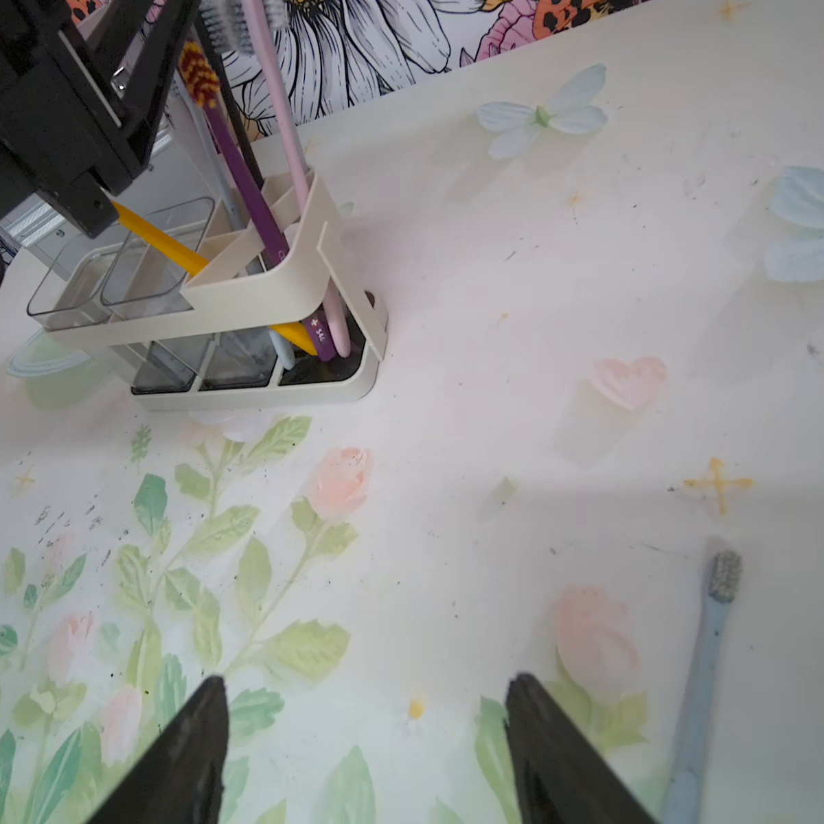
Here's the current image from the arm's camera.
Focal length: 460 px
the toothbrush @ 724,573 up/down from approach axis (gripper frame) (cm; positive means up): -5.4
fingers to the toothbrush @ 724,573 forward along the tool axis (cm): 9.3
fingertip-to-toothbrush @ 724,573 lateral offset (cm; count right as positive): 15.5
